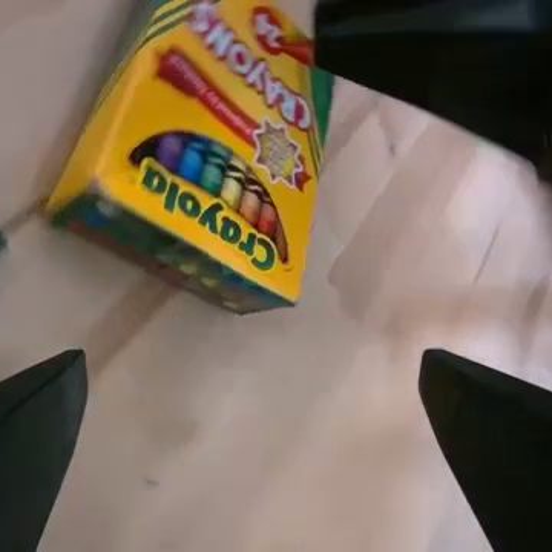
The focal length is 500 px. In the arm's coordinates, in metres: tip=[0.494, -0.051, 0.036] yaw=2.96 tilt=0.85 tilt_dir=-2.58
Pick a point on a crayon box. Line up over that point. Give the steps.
Crayon box: pixel (201, 146)
Going straight down, the gripper lands at: (142, 368)
Gap right in the picture: about 0.001 m
Gap up in the picture: about 0.061 m
Picture right, in the arm's axes = (cos(yaw), sin(yaw)) = (cos(2.96), sin(2.96)) = (-0.984, 0.181)
Picture up, in the arm's axes = (-sin(yaw), cos(yaw)) = (-0.181, -0.984)
Move = gap right * picture right + gap up * picture up = 0.001 * (-0.984, 0.181) + 0.061 * (-0.181, -0.984) = (-0.012, -0.060) m
Goal = tip + move = (0.494, -0.051) + (-0.012, -0.060) = (0.482, -0.111) m
Length of the move = sqrt((-0.012)^2 + (-0.060)^2) = 0.061 m
Lined up before the move (within 0.02 m)? 0.061 >= 0.02, so no
